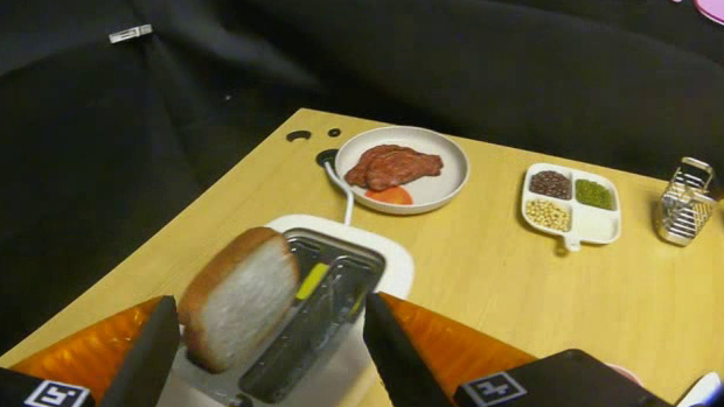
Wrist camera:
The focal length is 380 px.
* **sensor-to-white toaster at x=264, y=404 distance (inches):** 7
* **the surface at x=241, y=99/the surface at x=478, y=123 closer to camera:** surface at x=478, y=123
* **which nearer the surface at x=551, y=4 vs the surface at x=561, y=158:** surface at x=551, y=4
* **line length the white toaster at x=264, y=404 to the surface at x=241, y=99 (inches):** 32
* **the surface at x=143, y=320 z-depth (inches):** 5
